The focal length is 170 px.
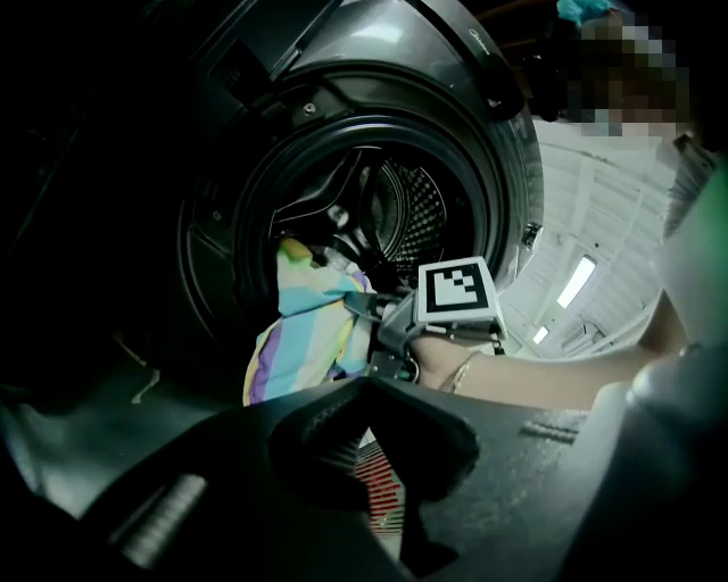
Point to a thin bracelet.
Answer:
(458, 375)

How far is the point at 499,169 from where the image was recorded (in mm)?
185

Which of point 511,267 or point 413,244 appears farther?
point 413,244

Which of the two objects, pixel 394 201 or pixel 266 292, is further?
pixel 394 201

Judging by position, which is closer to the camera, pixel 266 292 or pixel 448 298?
pixel 448 298

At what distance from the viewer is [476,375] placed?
115 millimetres

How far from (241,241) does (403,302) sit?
189 mm

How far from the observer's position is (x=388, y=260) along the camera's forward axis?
26.87 inches

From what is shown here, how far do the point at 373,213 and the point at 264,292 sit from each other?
1.689ft

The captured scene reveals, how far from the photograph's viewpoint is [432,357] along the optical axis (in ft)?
0.466

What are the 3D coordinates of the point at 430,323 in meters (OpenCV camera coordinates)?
(0.054, 0.026, 0.136)

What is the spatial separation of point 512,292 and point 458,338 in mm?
4544

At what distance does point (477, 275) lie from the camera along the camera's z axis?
13.6 centimetres

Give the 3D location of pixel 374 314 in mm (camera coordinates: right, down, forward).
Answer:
(11, 25, 193)

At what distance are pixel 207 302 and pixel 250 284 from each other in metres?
0.066

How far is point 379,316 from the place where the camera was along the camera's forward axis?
19.0 cm

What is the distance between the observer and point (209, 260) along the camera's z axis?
0.157m

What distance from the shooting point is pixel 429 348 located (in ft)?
0.475
